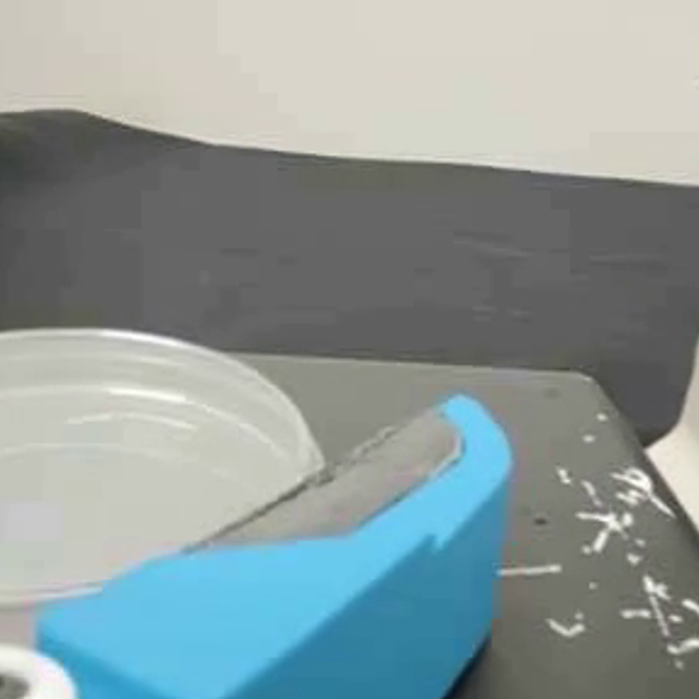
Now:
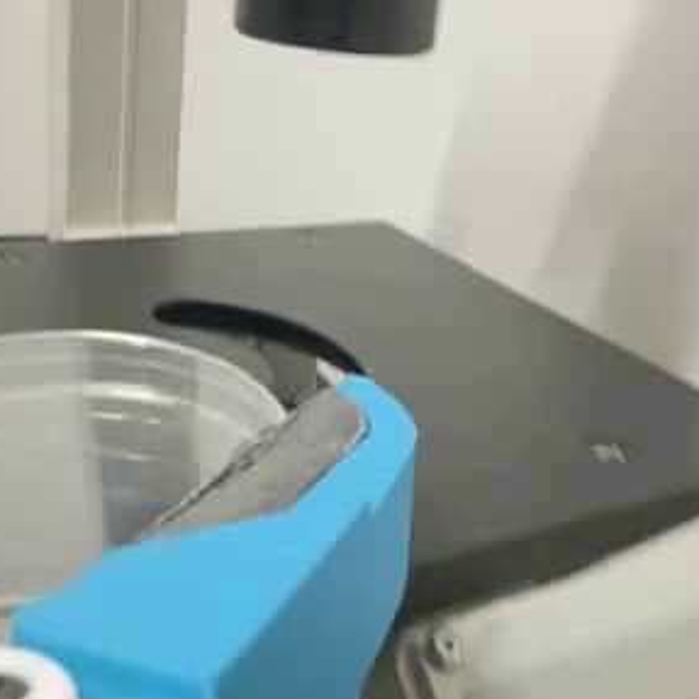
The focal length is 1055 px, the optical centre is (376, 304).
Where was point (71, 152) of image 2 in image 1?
out of view
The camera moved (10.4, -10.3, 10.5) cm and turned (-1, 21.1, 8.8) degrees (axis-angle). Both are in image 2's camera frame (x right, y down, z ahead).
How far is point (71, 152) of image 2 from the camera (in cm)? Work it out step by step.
In image 1: out of view, so can't triangulate
Depth ≈ 40.1 cm
